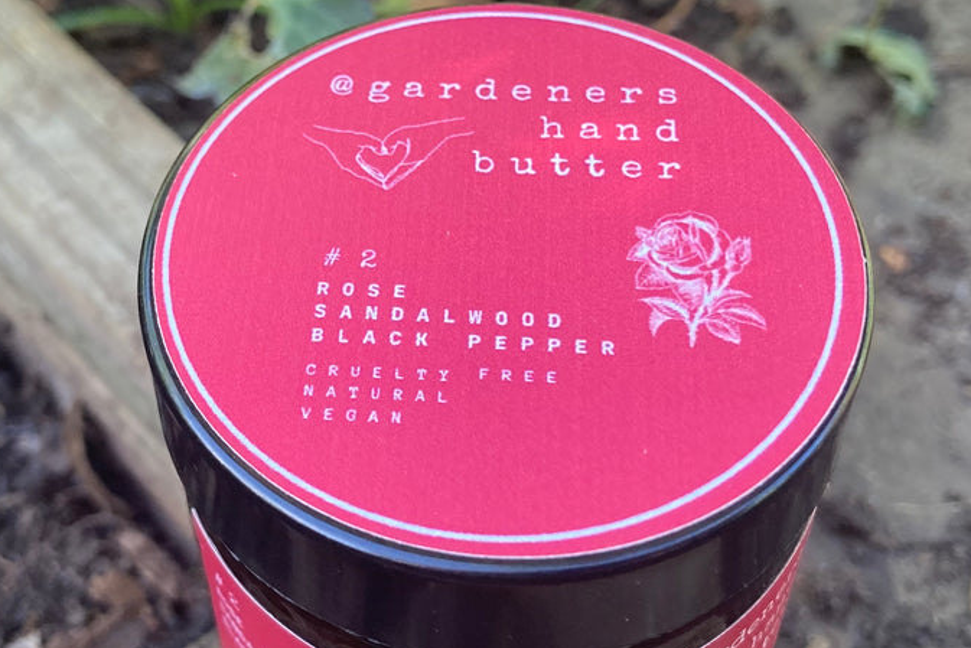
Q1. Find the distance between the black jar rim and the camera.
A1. From where the picture was taken, the black jar rim is about 15.8cm away.

